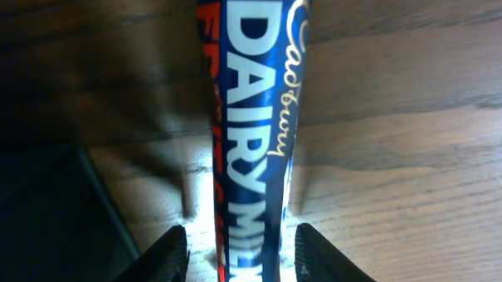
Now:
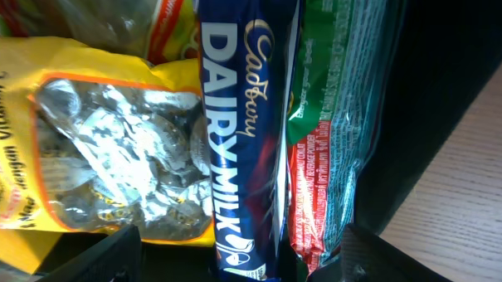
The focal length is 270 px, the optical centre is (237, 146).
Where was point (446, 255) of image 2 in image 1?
out of view
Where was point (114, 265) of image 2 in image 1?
on the gripper
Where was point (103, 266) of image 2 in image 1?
on the gripper
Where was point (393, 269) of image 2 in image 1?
on the gripper
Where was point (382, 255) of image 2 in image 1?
on the gripper
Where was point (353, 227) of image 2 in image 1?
on the gripper
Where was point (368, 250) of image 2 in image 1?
on the gripper
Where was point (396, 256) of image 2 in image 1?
on the gripper
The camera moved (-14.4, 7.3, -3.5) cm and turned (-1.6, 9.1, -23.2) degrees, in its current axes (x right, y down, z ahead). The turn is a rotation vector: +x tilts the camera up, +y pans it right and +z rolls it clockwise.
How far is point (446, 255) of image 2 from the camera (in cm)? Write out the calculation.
Same point in image 1: out of view, so can't triangulate
Depth ≈ 21.0 cm
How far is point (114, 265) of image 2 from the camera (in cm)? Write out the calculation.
Same point in image 1: it moves with the camera, so can't triangulate
Depth ≈ 7.5 cm
